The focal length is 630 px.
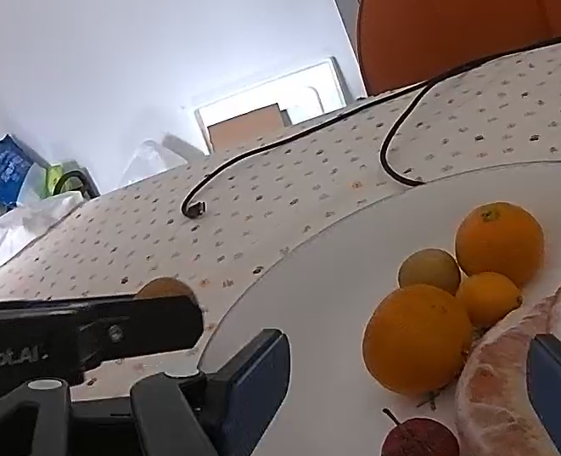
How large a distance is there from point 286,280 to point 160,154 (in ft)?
5.31

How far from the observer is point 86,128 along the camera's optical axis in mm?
2045

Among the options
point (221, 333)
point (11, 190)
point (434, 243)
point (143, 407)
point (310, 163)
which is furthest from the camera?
point (11, 190)

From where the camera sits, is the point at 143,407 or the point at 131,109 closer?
the point at 143,407

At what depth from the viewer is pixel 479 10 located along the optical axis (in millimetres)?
722

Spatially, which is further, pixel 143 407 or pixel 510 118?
pixel 510 118

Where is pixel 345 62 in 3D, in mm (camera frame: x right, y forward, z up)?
(181, 1803, 482)

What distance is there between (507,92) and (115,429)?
0.46m

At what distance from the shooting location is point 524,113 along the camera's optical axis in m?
0.43

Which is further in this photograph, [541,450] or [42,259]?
[42,259]

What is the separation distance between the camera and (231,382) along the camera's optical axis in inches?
4.11

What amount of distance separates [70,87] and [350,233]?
1.89 m

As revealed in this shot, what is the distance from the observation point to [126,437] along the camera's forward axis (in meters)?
0.09

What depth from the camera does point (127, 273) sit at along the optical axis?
0.48m

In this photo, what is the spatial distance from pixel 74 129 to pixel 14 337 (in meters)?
2.05

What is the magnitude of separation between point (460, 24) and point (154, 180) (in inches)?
16.06

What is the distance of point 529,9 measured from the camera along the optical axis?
719mm

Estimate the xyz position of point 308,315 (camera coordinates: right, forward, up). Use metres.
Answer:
(0.012, 0.285, -0.039)

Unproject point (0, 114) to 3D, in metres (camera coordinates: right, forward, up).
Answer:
(-1.008, 2.069, 0.379)

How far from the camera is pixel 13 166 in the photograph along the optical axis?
1977 millimetres

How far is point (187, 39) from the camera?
1.85 metres

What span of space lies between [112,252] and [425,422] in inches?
15.40

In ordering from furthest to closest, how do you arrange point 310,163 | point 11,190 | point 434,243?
1. point 11,190
2. point 310,163
3. point 434,243
